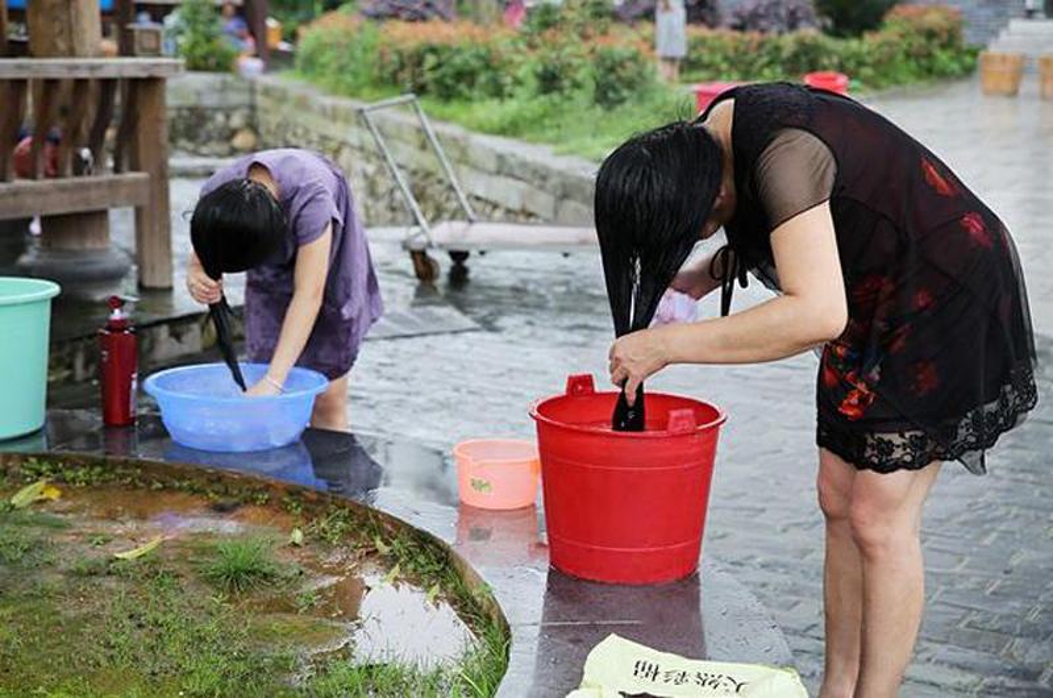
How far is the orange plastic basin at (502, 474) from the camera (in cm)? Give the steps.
Edges: (455, 473), (540, 473)
Actual size: about 22.2 cm
Size in the image = 540 - 455 = 85 px
Focal length: about 1650 px
Depth = focal length * actual size / size in the image = 1650 * 22.2 / 85 = 430.9 cm
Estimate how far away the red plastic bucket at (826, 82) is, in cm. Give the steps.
Edges: (804, 75), (849, 86)
Actual size: about 31.6 cm
Size in the image = sqrt((849 - 804)^2 + (86 - 75)^2) = 46 px
Depth = focal length * actual size / size in the image = 1650 * 31.6 / 46 = 1133.5 cm
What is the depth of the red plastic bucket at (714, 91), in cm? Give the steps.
Edges: (698, 112), (738, 82)
Actual size: about 32.6 cm
Size in the image = sqrt((738 - 698)^2 + (112 - 82)^2) = 50 px
Depth = focal length * actual size / size in the image = 1650 * 32.6 / 50 = 1075.8 cm
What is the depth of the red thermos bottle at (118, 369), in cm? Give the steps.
Edges: (118, 296), (118, 427)
Actual size: about 40.1 cm
Size in the image = 427 - 296 = 131 px
Depth = focal length * actual size / size in the image = 1650 * 40.1 / 131 = 505.1 cm
